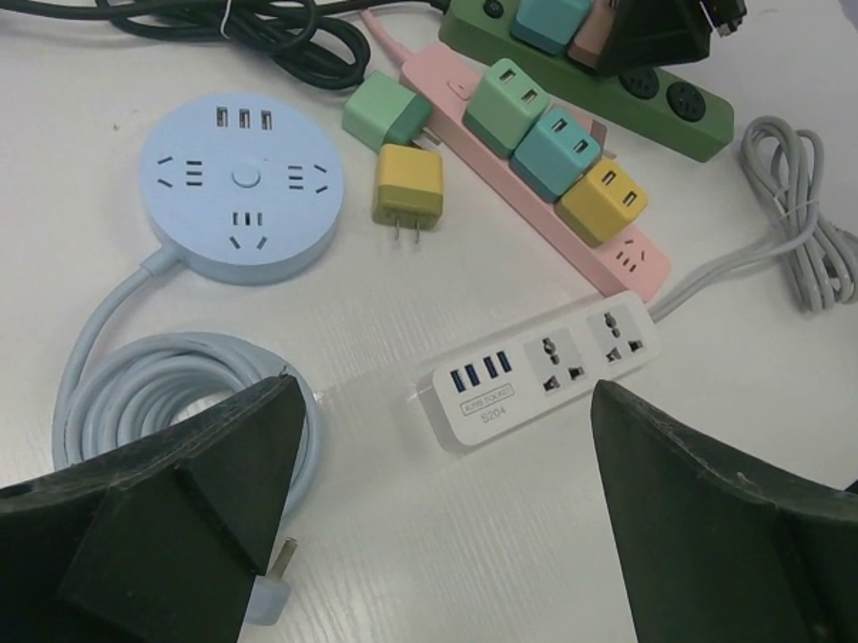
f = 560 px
(1) Is the gripper more to the left than the green power strip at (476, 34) is?
Solution: Yep.
(2) Project the fingertip-to-plug at (508, 103) vector onto the approach axis: how long is it? Measure in millimeters. Number only.
Solution: 226
(3) how far ahead of the gripper tips is the green power strip along its axis
Measure in millimeters. Number only.
Solution: 333
(4) How far left/right must the TCP travel to sit in line with the plug at (508, 103)? Measure in millimeters. Number only. Count left as positive.
Solution: -29
